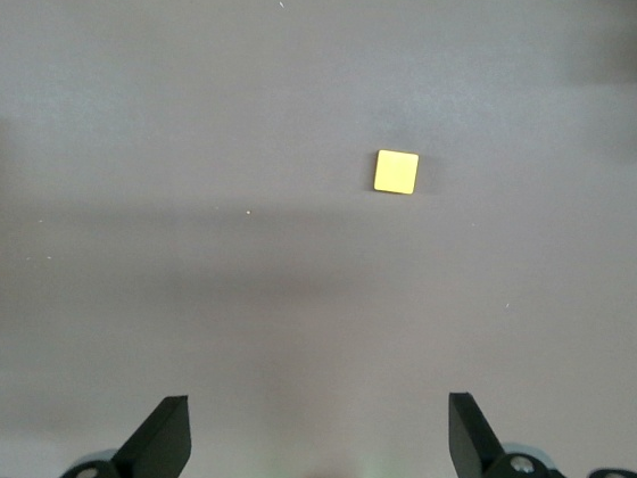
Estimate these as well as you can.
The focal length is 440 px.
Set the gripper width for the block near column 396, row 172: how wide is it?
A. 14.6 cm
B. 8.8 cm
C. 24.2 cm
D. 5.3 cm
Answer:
D.
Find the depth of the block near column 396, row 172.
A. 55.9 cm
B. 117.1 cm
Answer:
A.
